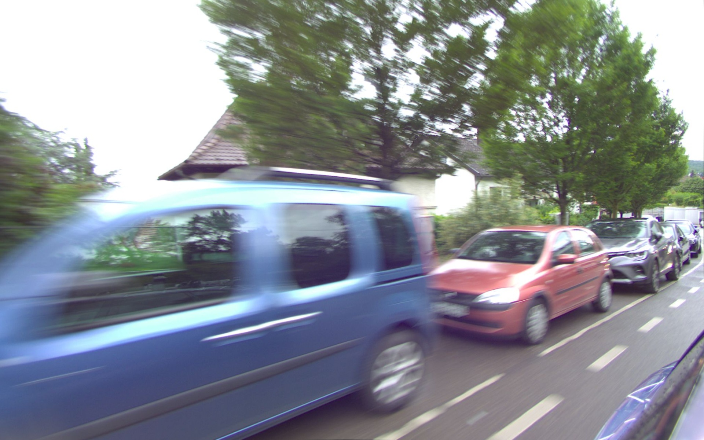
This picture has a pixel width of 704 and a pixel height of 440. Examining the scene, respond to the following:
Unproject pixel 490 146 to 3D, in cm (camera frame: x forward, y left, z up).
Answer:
(1273, -501, 234)

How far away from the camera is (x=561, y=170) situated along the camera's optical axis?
11015mm

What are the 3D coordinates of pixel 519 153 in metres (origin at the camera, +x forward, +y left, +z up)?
(13.24, -6.24, 2.18)

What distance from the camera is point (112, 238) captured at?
1845 mm

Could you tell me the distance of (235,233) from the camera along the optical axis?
2.17m

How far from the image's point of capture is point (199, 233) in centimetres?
208

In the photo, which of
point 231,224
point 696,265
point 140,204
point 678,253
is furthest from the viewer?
point 696,265

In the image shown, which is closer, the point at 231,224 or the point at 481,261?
the point at 231,224

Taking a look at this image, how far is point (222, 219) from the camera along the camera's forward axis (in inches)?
81.8

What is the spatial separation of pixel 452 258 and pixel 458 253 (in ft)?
1.12

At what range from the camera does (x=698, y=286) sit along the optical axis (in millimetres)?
8029

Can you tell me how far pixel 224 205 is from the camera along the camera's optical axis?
7.09 ft

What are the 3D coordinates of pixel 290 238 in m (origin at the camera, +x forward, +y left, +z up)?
(2.35, 0.36, -0.14)

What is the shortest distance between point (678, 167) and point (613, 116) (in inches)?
642

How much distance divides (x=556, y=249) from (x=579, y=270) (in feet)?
1.76

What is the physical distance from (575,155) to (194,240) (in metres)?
15.0

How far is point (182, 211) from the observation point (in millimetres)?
2021

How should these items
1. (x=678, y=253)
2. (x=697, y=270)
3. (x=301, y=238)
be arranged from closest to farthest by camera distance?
1. (x=301, y=238)
2. (x=678, y=253)
3. (x=697, y=270)

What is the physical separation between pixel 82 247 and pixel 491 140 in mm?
12970

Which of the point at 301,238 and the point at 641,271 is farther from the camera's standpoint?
the point at 641,271

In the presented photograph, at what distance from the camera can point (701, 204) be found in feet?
196

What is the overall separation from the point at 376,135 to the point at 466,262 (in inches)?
109

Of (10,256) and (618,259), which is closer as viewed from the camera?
(10,256)
